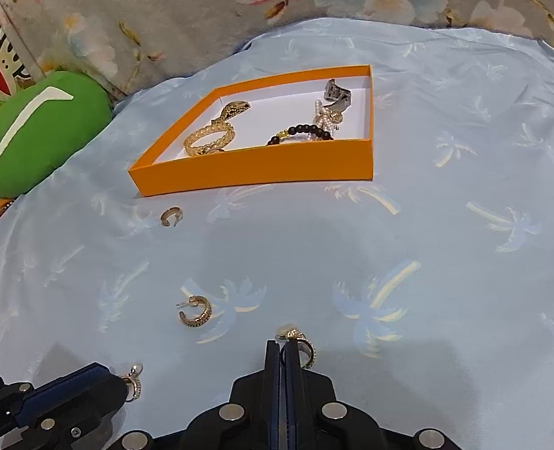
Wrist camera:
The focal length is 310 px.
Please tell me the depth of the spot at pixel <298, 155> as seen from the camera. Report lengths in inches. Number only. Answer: 8.3
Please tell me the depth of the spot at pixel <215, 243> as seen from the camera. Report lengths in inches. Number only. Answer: 7.7
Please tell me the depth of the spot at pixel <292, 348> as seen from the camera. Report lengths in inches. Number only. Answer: 4.3
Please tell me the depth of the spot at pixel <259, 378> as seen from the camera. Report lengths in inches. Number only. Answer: 3.5
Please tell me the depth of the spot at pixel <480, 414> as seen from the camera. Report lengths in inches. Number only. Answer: 3.3
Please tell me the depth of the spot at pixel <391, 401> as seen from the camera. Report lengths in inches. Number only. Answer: 3.9
